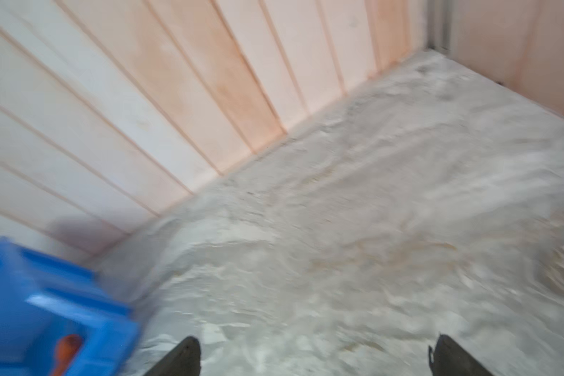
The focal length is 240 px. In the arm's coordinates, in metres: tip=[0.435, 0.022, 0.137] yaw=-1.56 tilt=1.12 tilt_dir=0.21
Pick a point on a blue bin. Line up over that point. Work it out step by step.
Blue bin: at (47, 301)
Going straight down, the gripper lands at: (374, 369)
Offset right in the picture ≈ -0.309 m
Offset up in the picture ≈ 0.060 m
Picture right, in the arm's axes = (cos(yaw), sin(yaw)) = (cos(-1.56), sin(-1.56)) = (0.011, -1.000)
Picture up, in the arm's axes = (-sin(yaw), cos(yaw)) = (1.000, 0.011)
Move = offset right × picture right + offset up × picture up = -0.309 × (0.011, -1.000) + 0.060 × (1.000, 0.011) = (0.057, 0.310) m
Target = tip + move = (0.435, 0.022) + (0.057, 0.310) = (0.492, 0.332) m
Distance to move = √(0.057² + 0.310²) = 0.315 m
Lined up before moving (within 0.02 m)? 0.315 ≥ 0.02, so no
